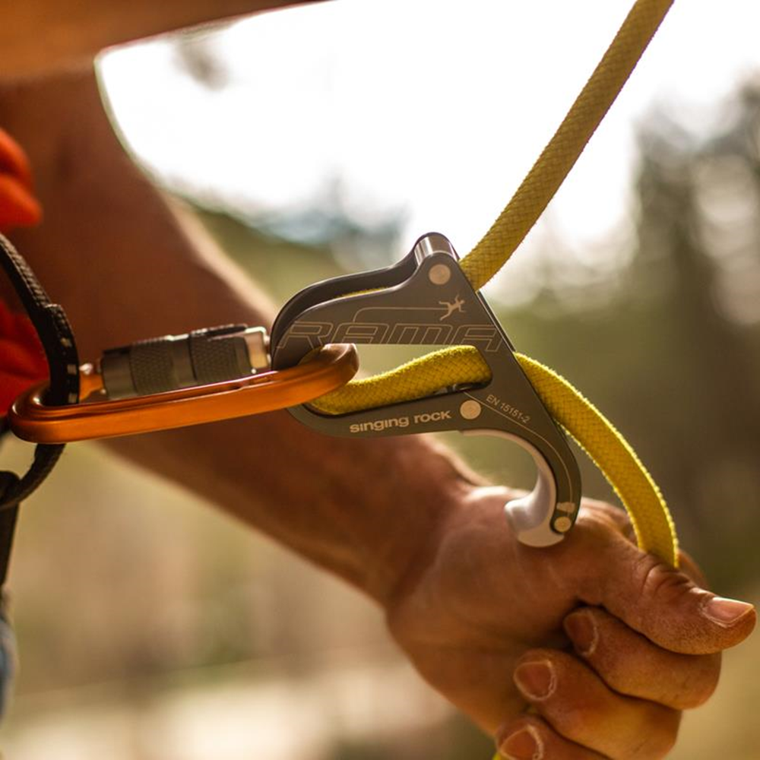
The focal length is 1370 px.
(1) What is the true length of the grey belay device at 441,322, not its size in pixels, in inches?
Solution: 4.2 in.
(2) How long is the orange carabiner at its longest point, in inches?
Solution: 4.1 in.
